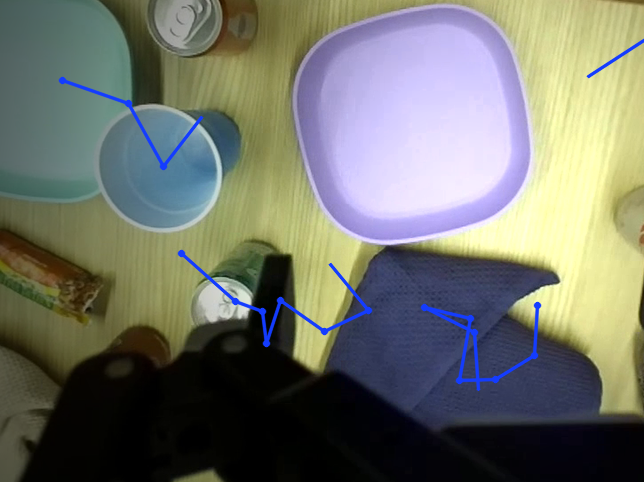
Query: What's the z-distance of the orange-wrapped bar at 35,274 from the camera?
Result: 58.6cm.
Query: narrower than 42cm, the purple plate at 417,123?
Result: Yes.
